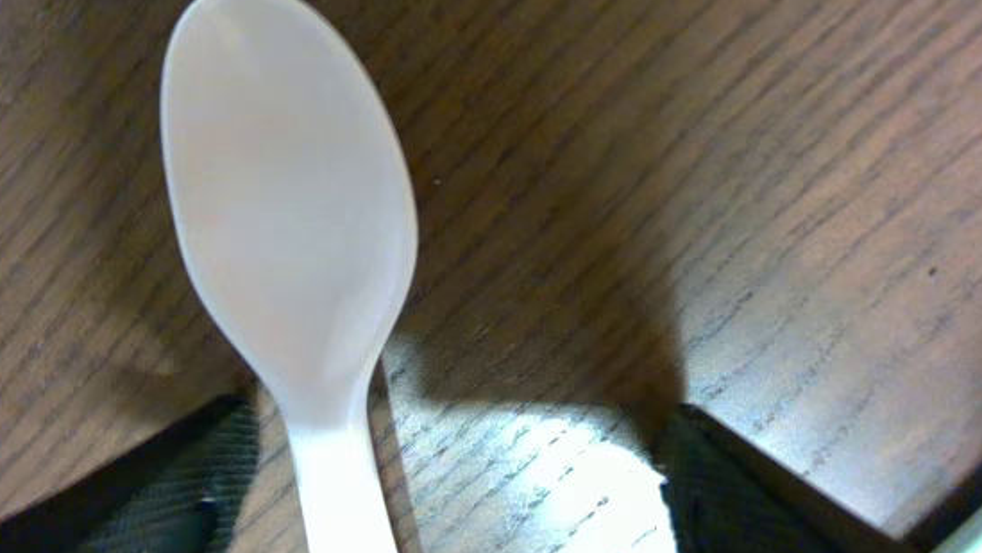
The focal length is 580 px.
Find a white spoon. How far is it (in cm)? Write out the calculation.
Pixel: (290, 255)
Edges: (201, 298), (416, 244)
Size in the image = √((416 − 201)² + (298 − 244)²) = 222 px
True size ≈ 3.5 cm
Depth = focal length × true size / size in the image = 580 × 3.5 / 222 = 9.1 cm
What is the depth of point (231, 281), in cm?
8.9
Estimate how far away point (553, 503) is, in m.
0.101
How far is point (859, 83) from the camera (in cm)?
8.1
